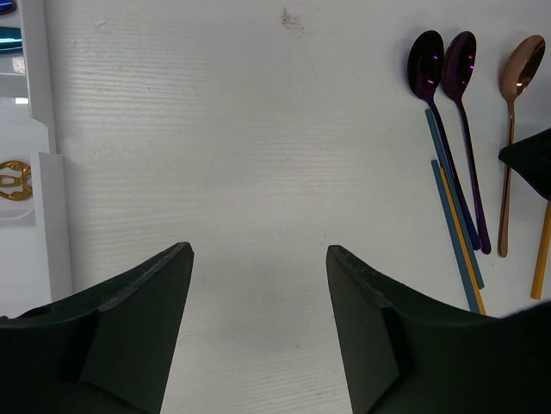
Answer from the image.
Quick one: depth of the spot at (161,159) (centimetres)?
24.0 cm
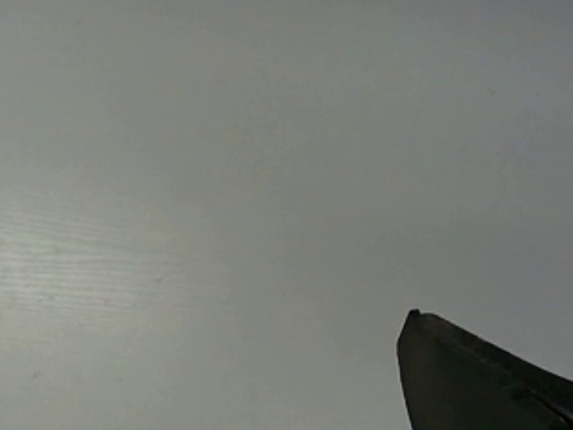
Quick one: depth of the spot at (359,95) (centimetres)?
52.3 cm
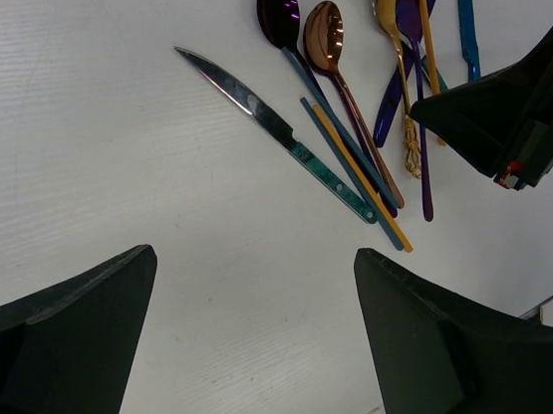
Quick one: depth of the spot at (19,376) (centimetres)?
6.9 cm
